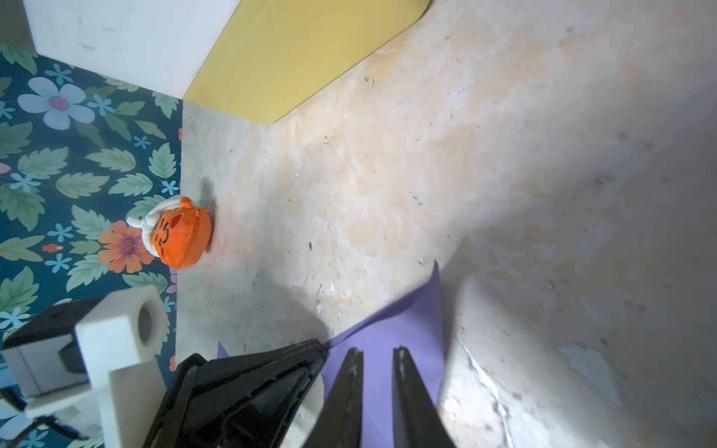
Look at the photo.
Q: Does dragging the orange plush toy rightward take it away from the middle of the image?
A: no
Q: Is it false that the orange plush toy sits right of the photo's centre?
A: yes
